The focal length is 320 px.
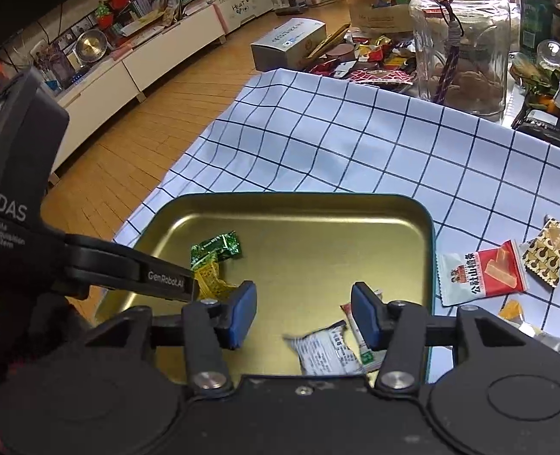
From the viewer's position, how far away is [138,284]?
5.51 inches

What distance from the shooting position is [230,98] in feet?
4.183

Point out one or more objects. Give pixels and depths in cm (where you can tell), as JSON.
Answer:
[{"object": "red-and-white packet", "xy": [484, 272], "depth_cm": 22.0}, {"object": "white printed packet", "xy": [328, 351], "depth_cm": 21.6}, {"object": "big glass jar", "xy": [459, 44]}, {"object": "brown patterned candy", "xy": [553, 248], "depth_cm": 19.5}]

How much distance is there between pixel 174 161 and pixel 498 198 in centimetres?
104.8

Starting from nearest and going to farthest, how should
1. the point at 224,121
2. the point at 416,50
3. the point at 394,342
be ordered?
the point at 394,342 → the point at 416,50 → the point at 224,121

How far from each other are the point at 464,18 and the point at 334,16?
1.841 metres

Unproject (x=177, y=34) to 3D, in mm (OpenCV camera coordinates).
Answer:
(-643, -1152, 1614)

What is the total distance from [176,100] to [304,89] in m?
1.306

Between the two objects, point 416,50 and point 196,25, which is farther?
point 196,25

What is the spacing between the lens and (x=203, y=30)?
1.722 metres

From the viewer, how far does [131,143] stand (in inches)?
52.59

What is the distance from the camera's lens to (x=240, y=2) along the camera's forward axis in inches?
76.75

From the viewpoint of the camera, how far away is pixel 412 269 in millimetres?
256

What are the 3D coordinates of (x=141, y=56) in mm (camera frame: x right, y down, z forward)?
(-815, -956, 1525)

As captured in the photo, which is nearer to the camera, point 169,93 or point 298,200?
point 298,200

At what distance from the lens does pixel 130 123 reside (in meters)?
1.512

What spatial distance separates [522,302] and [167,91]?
1.837 m

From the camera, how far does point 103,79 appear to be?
1.424 meters
